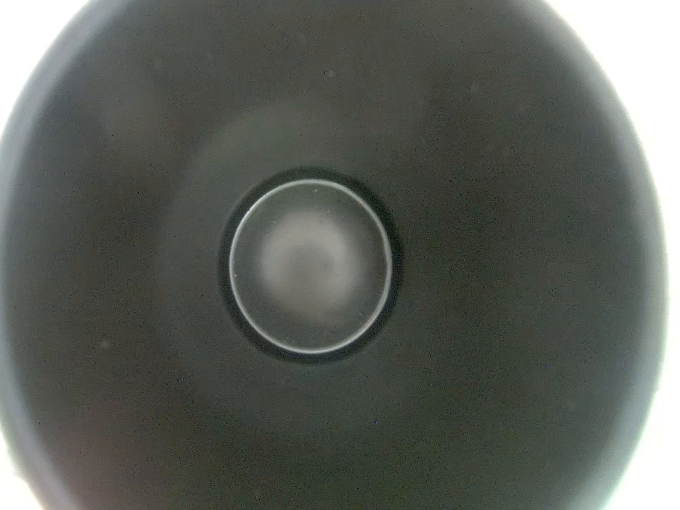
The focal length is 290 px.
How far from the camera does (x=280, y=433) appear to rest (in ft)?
0.330

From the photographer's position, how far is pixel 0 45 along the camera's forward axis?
141 mm

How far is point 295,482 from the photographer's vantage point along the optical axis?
0.061 metres

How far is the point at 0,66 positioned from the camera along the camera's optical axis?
141 millimetres

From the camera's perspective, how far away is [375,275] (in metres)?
0.140

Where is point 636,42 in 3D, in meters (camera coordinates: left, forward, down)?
(-0.163, 0.180, -0.111)

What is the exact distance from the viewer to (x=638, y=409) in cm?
6.9

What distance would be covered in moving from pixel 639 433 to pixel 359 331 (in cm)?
8.9

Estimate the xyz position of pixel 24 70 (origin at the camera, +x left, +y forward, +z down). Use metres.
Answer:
(0.179, 0.143, -0.099)

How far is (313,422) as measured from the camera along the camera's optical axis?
0.081 meters

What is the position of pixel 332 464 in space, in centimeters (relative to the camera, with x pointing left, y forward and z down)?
(0.2, 6.6, 4.5)

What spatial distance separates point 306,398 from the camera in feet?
0.385

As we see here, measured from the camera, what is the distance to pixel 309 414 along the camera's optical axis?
0.277 ft
